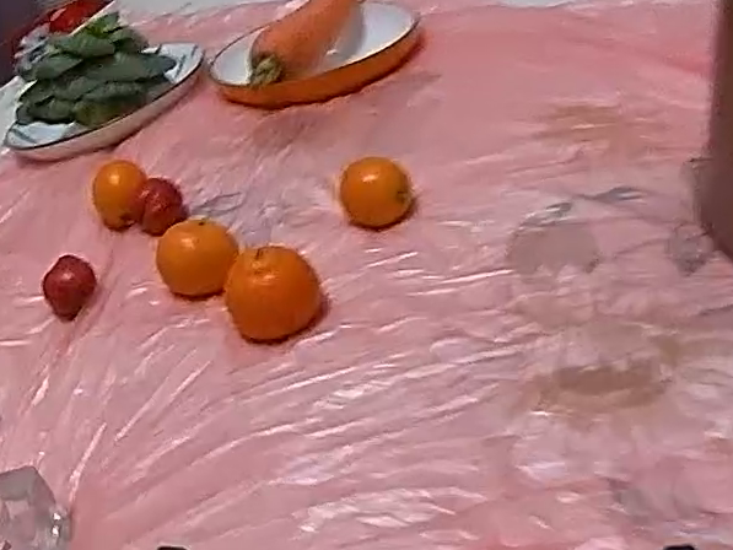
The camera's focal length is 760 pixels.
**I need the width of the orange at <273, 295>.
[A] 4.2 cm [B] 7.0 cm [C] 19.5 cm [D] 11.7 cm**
[A] 4.2 cm

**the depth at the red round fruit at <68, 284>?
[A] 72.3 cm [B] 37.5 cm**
[B] 37.5 cm

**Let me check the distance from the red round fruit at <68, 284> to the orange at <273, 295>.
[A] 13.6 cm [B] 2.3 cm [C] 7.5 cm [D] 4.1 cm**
[A] 13.6 cm

